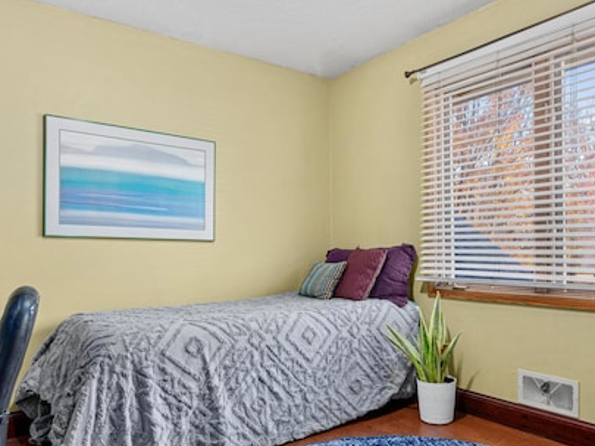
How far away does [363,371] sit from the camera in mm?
2860

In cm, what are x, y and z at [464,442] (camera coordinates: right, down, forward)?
(88, 116, 245)

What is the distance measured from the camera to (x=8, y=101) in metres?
2.95

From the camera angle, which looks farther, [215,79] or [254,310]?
[215,79]

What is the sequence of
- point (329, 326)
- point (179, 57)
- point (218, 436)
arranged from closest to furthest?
point (218, 436) < point (329, 326) < point (179, 57)

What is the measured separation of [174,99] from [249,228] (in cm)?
104

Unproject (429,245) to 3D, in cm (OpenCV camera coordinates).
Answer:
(91, 16, 328)

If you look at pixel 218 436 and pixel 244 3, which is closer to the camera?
pixel 218 436

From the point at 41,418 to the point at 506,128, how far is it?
3.06 m

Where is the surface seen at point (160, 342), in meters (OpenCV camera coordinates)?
(-0.62, 0.55, 2.26)

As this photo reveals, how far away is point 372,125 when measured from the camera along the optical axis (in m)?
3.85

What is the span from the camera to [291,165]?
4.05 meters

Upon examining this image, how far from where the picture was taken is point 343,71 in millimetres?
4121

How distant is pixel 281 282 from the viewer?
3.93m

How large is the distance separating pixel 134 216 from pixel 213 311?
907 mm

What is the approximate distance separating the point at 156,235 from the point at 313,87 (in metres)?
1.86

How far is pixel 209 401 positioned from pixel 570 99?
7.91 feet

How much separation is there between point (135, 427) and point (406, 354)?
1.63 m

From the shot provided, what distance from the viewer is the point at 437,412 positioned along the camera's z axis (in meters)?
2.76

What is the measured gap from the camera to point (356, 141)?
13.1ft

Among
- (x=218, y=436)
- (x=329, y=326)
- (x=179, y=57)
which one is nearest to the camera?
(x=218, y=436)

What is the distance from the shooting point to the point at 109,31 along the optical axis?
3308 millimetres

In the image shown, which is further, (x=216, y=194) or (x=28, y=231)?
(x=216, y=194)
